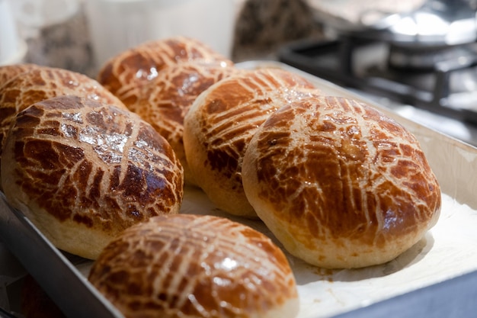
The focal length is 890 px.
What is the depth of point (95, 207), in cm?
47.2
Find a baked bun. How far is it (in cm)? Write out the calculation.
Location: (340, 182)
Opposite edges: (250, 144), (434, 223)
Apparent size = sqrt((434 - 250)^2 + (223 - 144)^2) = 200 px
True size ≈ 10.5 cm
Depth = focal length * true size / apparent size = 890 * 10.5 / 200 = 46.7 cm
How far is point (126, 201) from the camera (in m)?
0.475
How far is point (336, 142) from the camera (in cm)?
46.8
